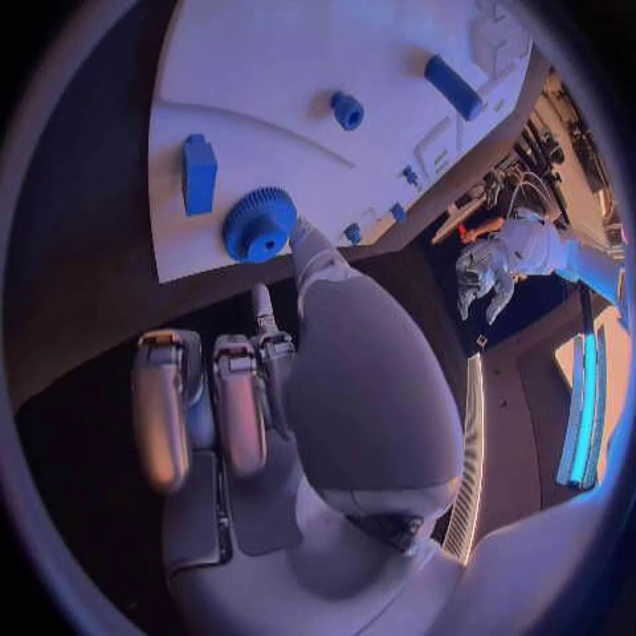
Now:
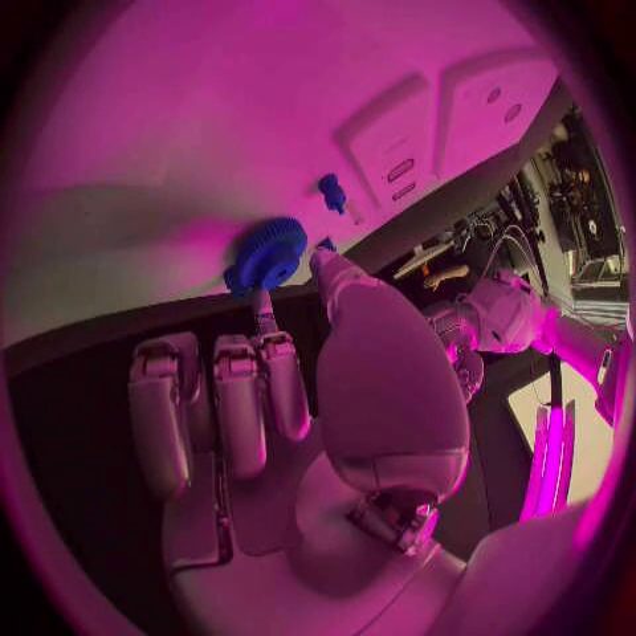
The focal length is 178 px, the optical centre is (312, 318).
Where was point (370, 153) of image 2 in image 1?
[427, 154]
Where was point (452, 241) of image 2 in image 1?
[484, 196]
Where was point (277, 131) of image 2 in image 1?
[397, 152]
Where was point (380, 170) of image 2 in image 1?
[431, 160]
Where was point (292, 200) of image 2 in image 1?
[391, 181]
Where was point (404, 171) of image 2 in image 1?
[442, 157]
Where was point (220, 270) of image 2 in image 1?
[346, 226]
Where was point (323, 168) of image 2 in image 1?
[406, 164]
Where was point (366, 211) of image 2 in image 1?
[420, 182]
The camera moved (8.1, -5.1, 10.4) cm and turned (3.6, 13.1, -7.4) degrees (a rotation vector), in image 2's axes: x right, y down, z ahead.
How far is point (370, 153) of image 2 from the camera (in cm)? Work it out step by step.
In image 1: (427, 154)
Lens distortion: too large to triangulate
Estimated depth ≈ 8.3 cm
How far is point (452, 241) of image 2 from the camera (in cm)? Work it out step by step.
In image 1: (484, 196)
Lens distortion: too large to triangulate
Estimated depth ≈ 109.7 cm
